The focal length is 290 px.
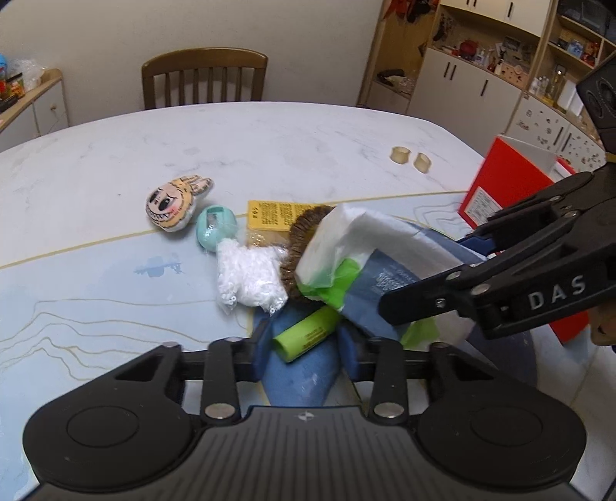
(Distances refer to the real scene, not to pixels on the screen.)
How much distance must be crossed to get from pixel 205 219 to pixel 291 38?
1.098 meters

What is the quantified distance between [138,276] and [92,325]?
0.050 metres

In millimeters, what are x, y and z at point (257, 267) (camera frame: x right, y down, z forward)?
(-29, 7, 175)

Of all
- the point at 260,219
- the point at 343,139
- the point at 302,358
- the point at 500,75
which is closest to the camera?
the point at 302,358

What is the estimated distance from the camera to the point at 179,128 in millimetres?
344

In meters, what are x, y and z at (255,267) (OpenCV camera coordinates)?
(-0.030, 0.006, 0.175)

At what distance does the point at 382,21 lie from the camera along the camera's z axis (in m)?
2.118

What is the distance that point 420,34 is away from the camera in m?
2.073

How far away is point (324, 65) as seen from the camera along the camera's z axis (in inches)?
41.62

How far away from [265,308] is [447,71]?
255.3cm

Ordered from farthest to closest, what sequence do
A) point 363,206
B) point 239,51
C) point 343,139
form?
point 239,51, point 343,139, point 363,206

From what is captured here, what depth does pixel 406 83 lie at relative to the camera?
2.271 meters

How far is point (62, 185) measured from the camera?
23.2 centimetres

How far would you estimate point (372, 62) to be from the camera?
2500 mm

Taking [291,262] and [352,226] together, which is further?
[291,262]

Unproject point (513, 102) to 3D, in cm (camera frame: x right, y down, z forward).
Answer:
(145.6, -107.7, 139.7)

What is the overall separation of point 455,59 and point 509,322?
8.377ft

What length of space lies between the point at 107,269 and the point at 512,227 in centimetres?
27.4

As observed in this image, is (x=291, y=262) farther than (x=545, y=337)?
No

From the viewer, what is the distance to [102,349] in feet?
0.456

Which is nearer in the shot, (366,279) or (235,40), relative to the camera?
(366,279)

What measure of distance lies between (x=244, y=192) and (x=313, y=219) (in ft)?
0.358

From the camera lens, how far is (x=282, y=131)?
37.6cm
